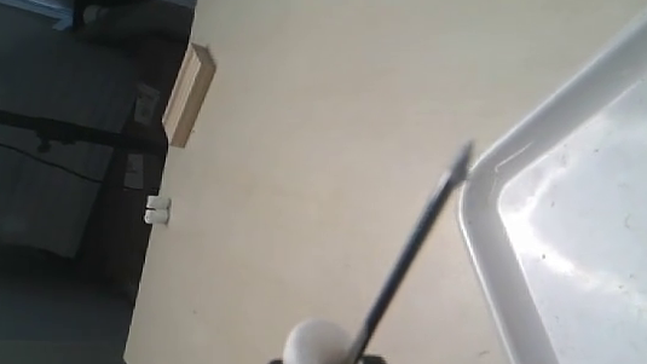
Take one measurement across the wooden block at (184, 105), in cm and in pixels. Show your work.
Physical span ≈ 12.2 cm
Edges: (171, 145), (205, 47)
Span in the image = √((205 − 171)² + (145 − 47)²) = 104 px
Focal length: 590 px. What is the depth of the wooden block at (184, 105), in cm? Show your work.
Depth = focal length × physical span ÷ span in the image = 590 × 12.2 ÷ 104 = 69.2 cm
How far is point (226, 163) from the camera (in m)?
0.612
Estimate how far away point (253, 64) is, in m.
0.589
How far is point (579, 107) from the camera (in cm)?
26.8
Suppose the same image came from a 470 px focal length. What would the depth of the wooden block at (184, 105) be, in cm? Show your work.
Depth = focal length × physical span ÷ span in the image = 470 × 12.2 ÷ 104 = 55.1 cm
